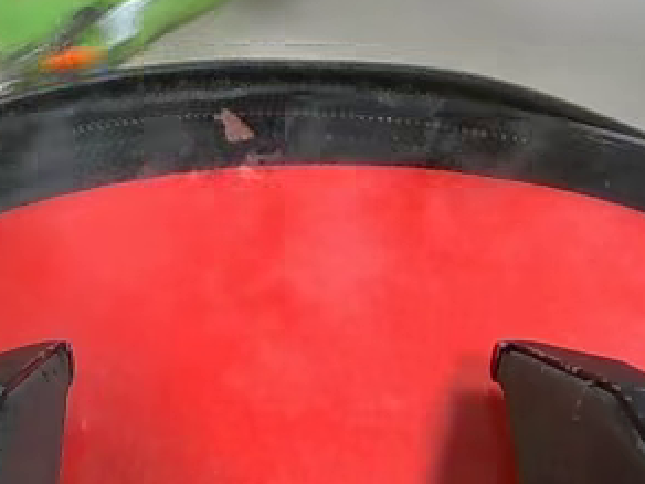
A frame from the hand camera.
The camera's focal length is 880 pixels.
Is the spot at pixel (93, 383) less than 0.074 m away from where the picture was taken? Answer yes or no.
No.
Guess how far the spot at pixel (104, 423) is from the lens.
0.106 m.
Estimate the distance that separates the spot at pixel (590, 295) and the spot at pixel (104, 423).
0.068 m.
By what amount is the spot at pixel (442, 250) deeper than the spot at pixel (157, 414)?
0.022 m.
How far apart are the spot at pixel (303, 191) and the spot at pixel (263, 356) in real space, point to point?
0.032 m.
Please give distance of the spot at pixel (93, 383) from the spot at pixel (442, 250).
0.053 m.
